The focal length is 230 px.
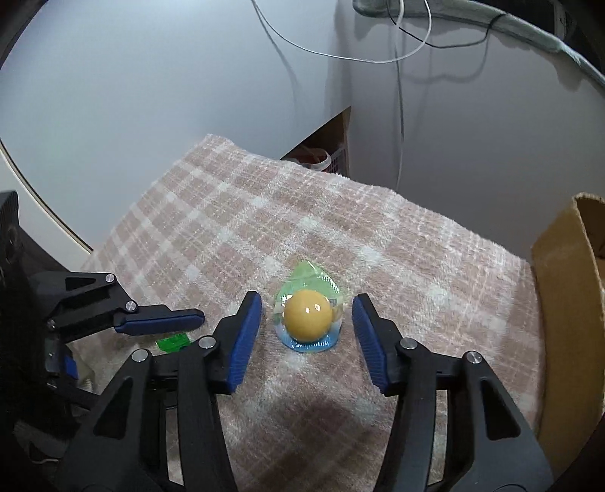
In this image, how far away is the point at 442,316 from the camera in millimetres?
108

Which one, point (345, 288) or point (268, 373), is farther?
point (345, 288)

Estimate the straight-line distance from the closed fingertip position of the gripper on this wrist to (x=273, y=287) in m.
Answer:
0.022

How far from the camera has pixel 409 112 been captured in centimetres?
43.7

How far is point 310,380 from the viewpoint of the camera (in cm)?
10.3

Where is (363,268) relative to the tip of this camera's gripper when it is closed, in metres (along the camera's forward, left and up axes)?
(0.003, -0.034, 0.019)

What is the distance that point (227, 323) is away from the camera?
85mm

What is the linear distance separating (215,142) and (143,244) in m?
0.144

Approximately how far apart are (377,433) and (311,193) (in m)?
0.161

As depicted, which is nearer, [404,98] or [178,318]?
[178,318]

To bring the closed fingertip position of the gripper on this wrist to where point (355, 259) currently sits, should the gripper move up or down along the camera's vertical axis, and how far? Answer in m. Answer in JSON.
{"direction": "up", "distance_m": 0.024}

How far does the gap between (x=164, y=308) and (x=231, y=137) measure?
0.278 meters

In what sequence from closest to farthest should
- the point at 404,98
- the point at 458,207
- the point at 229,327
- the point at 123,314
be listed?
1. the point at 229,327
2. the point at 123,314
3. the point at 404,98
4. the point at 458,207

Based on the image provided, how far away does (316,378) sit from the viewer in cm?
10.3

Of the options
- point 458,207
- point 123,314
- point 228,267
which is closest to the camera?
point 123,314

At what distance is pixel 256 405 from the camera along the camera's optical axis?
9.8cm

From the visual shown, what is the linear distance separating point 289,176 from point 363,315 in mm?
132

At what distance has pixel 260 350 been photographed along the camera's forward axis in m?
0.116

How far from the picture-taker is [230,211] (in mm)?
180

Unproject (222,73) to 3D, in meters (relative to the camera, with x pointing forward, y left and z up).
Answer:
(0.246, 0.112, 0.226)

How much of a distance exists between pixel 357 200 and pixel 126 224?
237mm

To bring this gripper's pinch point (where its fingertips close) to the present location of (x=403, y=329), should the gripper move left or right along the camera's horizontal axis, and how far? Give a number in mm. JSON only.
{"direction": "right", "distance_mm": 52}

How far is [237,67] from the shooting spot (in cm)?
25.7

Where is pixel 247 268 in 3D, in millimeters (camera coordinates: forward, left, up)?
(147, 36, -19)

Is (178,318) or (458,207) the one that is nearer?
(178,318)

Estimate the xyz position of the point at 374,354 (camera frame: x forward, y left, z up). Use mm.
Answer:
(75, -26, -42)

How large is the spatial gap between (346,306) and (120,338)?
17.2 centimetres
